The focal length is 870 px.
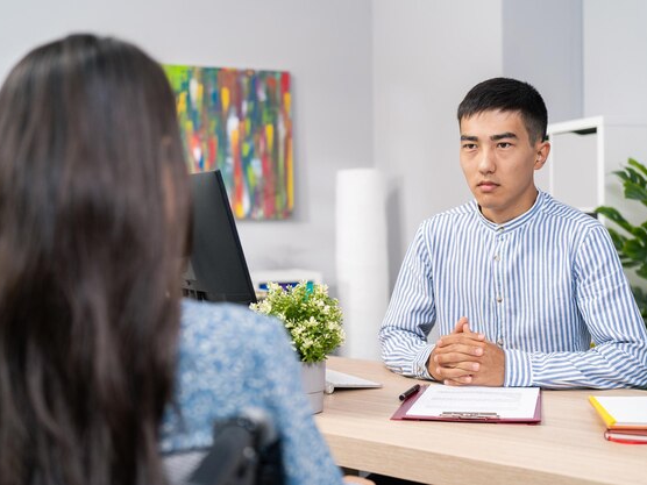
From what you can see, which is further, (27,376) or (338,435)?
(338,435)

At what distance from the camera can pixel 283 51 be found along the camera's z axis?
16.5 ft

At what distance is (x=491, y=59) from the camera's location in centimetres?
435

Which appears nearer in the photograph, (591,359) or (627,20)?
(591,359)

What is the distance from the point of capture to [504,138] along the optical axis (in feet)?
7.57

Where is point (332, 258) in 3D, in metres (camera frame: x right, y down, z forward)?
(0.05, 0.10, 5.20)

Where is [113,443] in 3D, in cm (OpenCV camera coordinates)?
(-18, 18, 76)

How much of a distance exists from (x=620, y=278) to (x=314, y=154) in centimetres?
317

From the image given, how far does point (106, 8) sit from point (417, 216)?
205 cm

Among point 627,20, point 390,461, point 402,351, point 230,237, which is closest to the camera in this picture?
point 390,461

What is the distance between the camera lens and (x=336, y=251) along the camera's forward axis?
487 centimetres

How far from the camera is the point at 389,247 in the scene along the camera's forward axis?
5.24 meters

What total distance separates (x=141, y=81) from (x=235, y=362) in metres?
0.28

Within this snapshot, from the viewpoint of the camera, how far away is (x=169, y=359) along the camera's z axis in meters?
0.77

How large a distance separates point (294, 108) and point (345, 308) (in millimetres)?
1215

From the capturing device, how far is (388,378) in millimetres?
2077

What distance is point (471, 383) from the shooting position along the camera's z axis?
6.22 ft

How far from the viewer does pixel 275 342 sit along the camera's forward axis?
830 mm

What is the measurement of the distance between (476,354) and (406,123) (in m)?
3.29

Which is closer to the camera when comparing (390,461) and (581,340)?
(390,461)

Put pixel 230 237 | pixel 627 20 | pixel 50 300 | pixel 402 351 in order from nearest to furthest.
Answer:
pixel 50 300, pixel 230 237, pixel 402 351, pixel 627 20

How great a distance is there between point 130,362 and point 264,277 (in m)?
3.88

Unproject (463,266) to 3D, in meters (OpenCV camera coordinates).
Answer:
(0.38, 0.07, 2.36)
